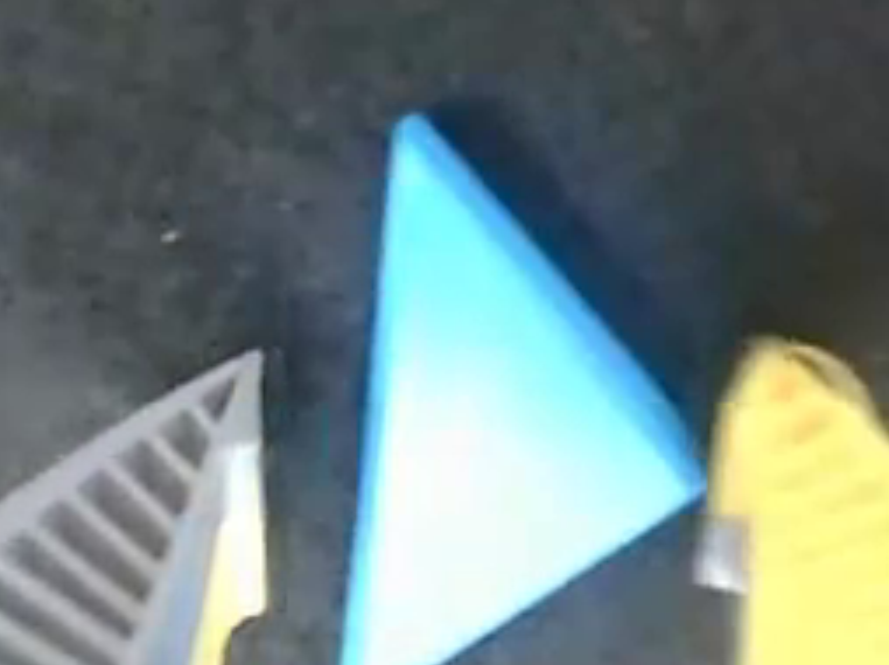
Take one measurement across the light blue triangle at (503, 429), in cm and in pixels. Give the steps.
Actual size ≈ 2.4 cm
Opposite edges: (365, 416), (689, 447)
Size in the image = √((689 - 365)² + (447 - 416)²) = 325 px
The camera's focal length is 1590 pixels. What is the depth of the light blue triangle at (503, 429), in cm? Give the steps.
Distance from the camera = focal length × actual size / size in the image = 1590 × 2.4 / 325 = 11.7 cm
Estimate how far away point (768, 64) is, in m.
0.106
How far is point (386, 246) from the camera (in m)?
0.111
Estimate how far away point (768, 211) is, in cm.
11.1
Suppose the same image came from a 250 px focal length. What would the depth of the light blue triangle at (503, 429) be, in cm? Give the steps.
Distance from the camera = focal length × actual size / size in the image = 250 × 2.4 / 325 = 1.8 cm
